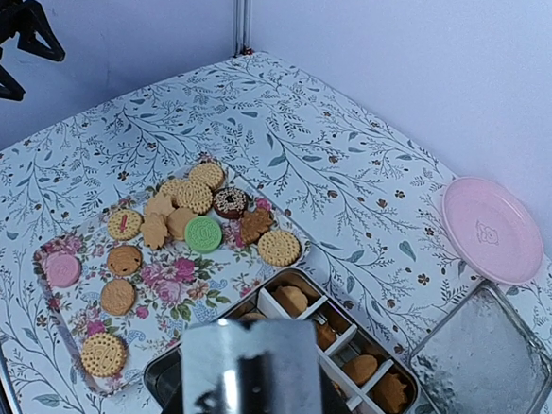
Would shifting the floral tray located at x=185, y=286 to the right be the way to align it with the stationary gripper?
yep
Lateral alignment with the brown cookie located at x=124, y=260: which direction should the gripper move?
left
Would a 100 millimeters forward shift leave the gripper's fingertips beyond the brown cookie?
nope
